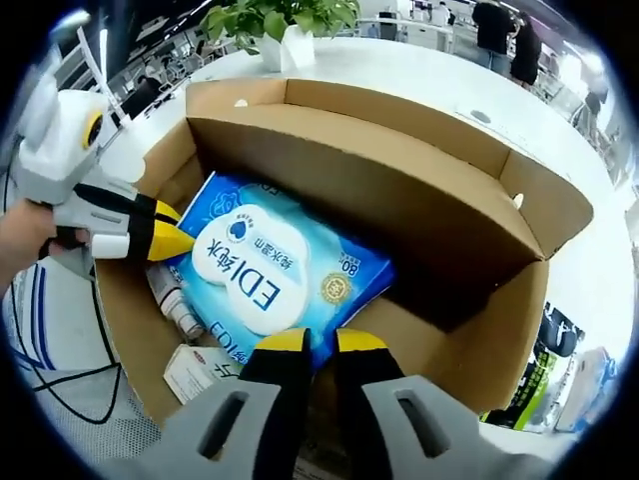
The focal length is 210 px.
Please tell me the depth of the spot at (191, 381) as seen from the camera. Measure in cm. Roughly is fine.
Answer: 7
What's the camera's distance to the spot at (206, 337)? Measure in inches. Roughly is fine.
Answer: 5
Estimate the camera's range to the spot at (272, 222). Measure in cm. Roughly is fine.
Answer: 15
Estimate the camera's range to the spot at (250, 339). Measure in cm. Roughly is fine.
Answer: 11
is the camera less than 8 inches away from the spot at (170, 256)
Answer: yep
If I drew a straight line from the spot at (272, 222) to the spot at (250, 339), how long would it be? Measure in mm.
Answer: 80
